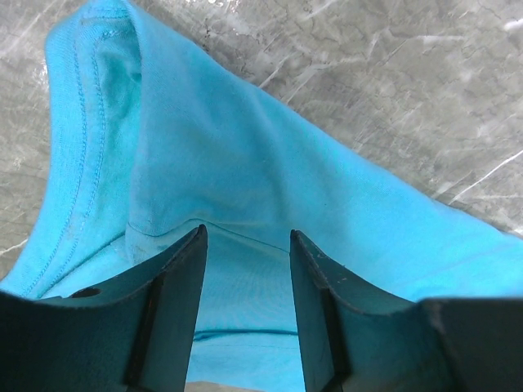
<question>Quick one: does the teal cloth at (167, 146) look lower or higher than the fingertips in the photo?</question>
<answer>higher</answer>
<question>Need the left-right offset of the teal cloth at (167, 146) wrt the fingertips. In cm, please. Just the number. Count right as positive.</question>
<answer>-3.7</answer>
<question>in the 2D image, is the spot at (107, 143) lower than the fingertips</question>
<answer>no</answer>
